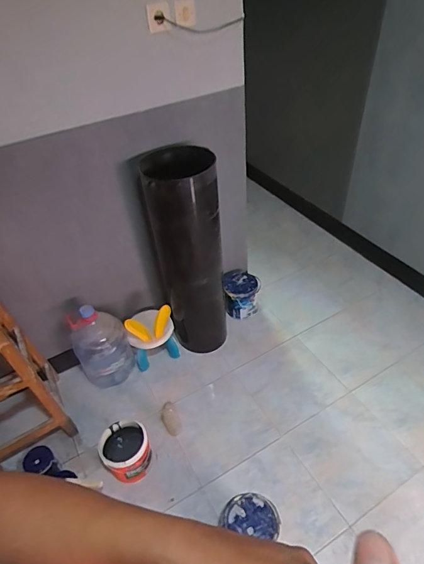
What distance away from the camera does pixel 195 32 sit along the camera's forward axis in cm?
129.8

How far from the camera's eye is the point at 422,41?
4.999 feet

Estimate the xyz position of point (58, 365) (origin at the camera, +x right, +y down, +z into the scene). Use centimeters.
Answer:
(-76.2, 41.3, 190.3)

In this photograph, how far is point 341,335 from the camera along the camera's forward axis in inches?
77.63

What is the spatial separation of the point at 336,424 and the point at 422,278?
954 mm

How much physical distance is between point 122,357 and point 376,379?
119.9 centimetres

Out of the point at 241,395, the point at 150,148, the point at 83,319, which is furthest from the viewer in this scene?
the point at 241,395

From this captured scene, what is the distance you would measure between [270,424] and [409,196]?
1.319 meters

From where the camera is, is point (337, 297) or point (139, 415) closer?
point (139, 415)

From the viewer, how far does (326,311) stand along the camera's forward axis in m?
2.108

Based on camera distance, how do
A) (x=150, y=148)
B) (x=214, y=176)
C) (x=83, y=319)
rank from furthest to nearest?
(x=83, y=319)
(x=150, y=148)
(x=214, y=176)

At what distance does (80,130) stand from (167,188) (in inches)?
13.70

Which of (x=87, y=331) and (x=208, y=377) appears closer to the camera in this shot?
(x=87, y=331)

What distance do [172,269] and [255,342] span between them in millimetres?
600

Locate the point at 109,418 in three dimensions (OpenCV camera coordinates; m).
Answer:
(-0.483, 0.642, 1.801)

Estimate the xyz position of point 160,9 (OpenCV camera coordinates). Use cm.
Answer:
(-14.7, -78.5, 110.3)

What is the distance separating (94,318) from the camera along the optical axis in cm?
165.3

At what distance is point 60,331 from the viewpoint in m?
1.807

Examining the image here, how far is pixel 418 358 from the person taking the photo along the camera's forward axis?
1.849 metres

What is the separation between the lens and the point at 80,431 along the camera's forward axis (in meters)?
1.770

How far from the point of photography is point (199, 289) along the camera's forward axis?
1.712 m

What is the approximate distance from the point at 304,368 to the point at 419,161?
113.7 cm

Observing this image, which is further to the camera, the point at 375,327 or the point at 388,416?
the point at 375,327
